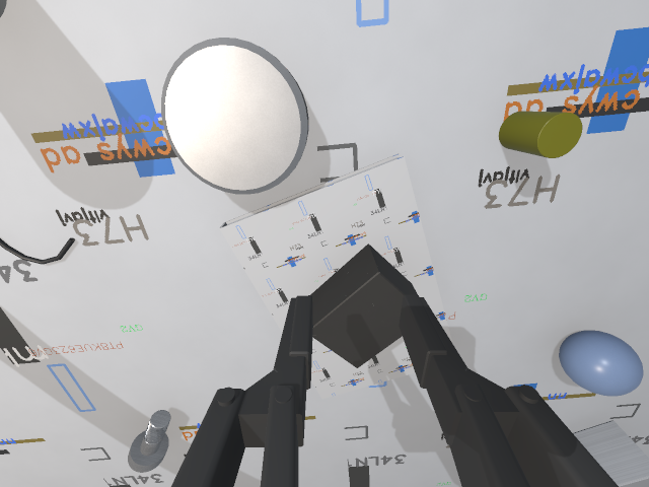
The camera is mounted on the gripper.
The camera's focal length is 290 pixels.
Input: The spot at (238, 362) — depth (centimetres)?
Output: 29.6cm
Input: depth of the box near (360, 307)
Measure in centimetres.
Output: 19.9cm
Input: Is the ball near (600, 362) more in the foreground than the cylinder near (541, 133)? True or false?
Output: False
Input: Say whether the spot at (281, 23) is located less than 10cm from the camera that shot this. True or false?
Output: False
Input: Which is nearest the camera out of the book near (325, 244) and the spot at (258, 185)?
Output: The spot at (258, 185)
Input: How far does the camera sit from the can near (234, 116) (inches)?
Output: 6.5in
